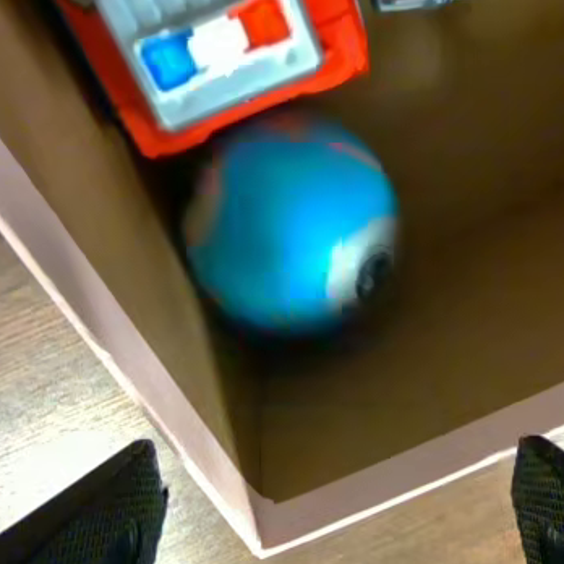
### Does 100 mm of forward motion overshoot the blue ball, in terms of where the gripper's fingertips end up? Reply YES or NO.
YES

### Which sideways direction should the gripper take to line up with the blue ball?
left

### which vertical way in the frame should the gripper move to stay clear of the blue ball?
down

